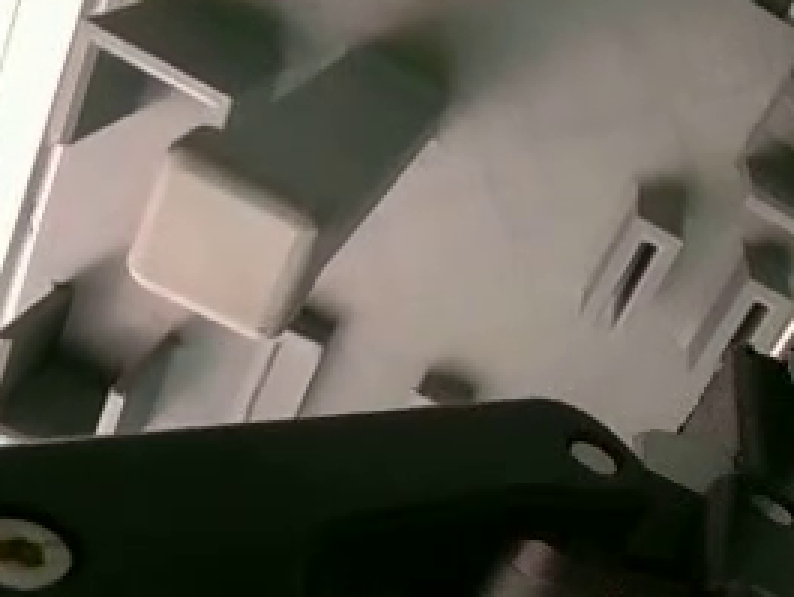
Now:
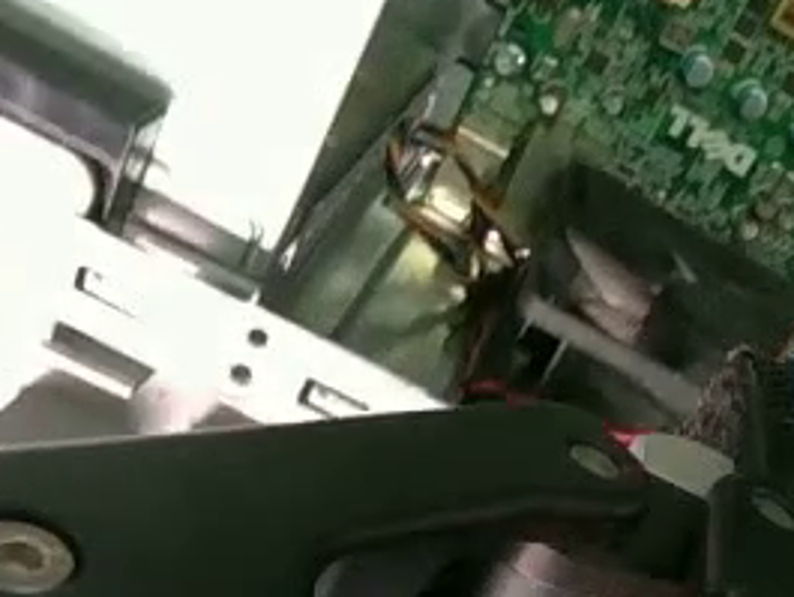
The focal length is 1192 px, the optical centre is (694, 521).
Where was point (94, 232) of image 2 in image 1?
out of view
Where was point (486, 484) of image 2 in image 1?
on the gripper
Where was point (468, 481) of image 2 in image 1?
on the gripper
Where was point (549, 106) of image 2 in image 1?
out of view
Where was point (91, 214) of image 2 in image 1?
out of view
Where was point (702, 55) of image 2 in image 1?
out of view
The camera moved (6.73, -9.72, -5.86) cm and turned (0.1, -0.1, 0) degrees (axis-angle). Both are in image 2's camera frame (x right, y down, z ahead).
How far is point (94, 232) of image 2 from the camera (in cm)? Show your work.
Same point in image 1: out of view, so can't triangulate
Estimated depth: about 18.1 cm
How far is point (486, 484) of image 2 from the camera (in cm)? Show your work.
Same point in image 1: it moves with the camera, so can't triangulate
Estimated depth: about 10.5 cm
